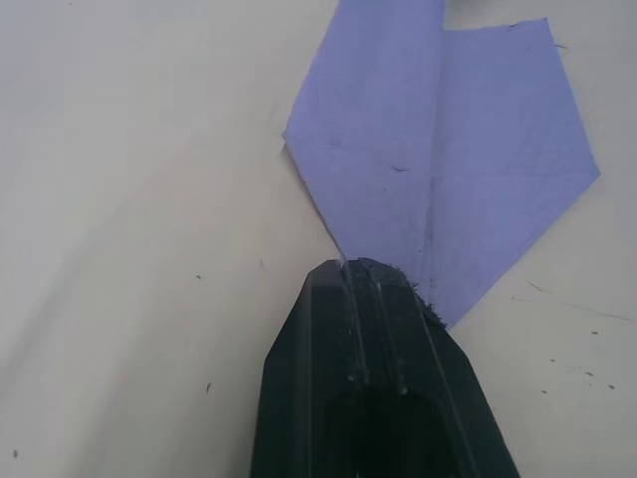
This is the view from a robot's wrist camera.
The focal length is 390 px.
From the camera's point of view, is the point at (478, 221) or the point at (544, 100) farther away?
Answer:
The point at (544, 100)
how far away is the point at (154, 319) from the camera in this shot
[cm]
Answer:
9.8 cm
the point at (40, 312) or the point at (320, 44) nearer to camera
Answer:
The point at (40, 312)
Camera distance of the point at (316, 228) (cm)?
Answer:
10.8 cm
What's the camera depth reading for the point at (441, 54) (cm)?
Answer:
13.4 cm
